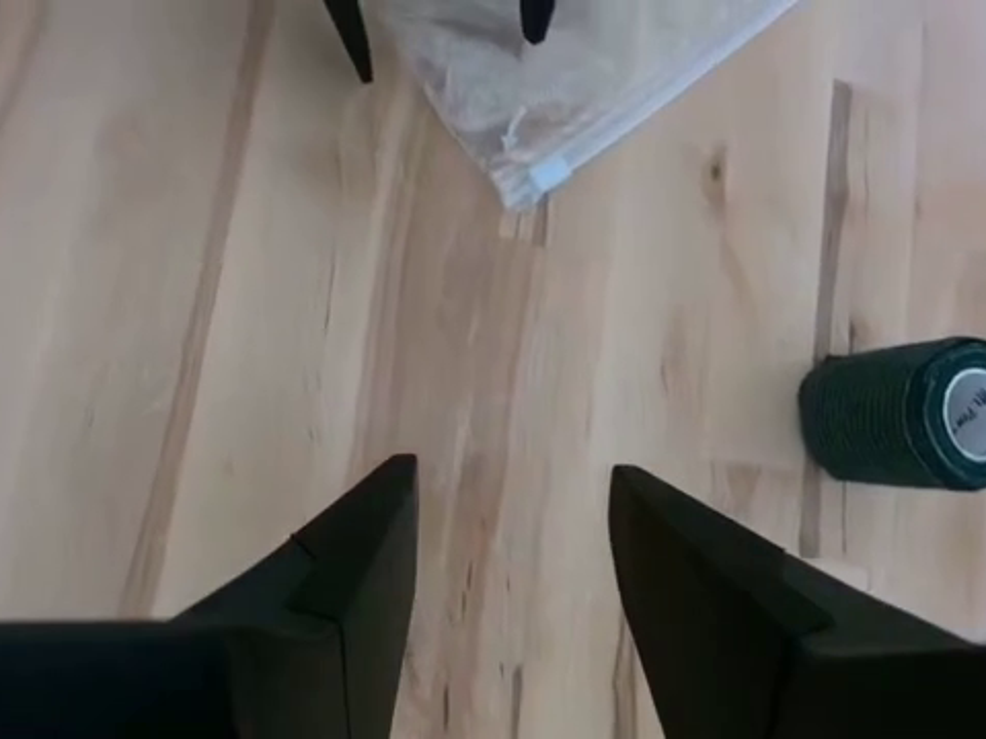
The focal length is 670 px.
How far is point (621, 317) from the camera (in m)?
0.242
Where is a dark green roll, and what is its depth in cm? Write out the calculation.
Pixel: (917, 407)
Edges: (915, 345), (915, 485)
Size in pixels = 485 − 345 = 140 px
Physical size ≈ 4.6 cm
Depth = focal length × physical size ÷ size in pixels = 670 × 4.6 ÷ 140 = 22.0 cm
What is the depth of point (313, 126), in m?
0.223
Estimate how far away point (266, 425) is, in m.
0.210
